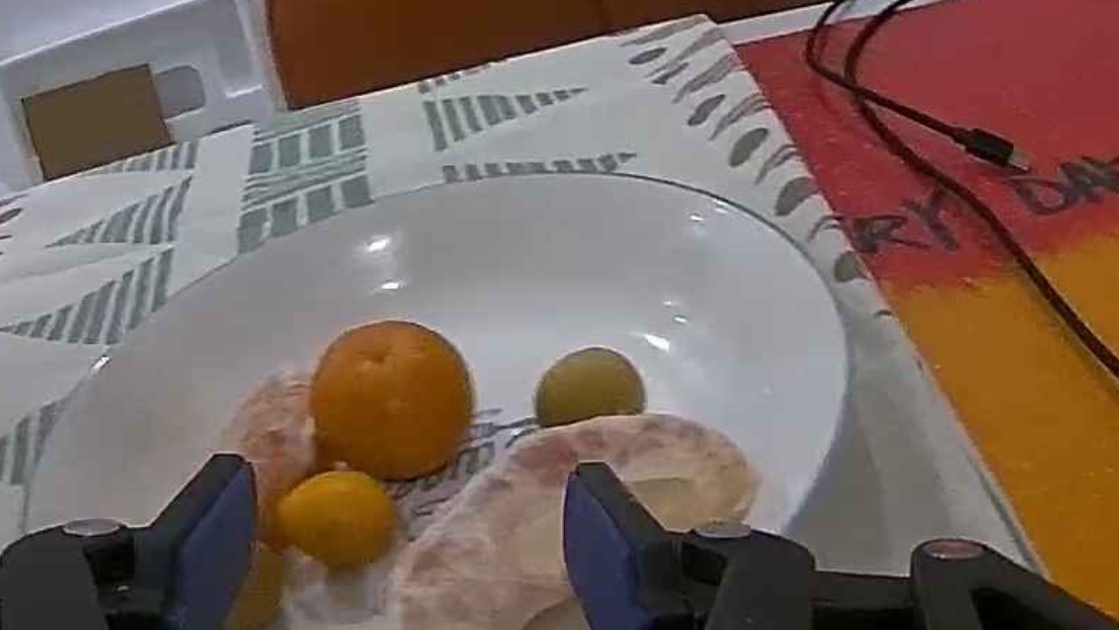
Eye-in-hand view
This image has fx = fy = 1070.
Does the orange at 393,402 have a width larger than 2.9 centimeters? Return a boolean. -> True
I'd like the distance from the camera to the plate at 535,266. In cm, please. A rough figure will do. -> Approximately 31 centimeters.
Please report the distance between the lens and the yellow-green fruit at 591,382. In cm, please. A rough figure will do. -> Approximately 25 centimeters.
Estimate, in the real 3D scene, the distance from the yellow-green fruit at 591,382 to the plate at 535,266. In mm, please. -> Approximately 65 millimeters.
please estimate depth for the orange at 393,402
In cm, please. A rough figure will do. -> Approximately 26 centimeters.
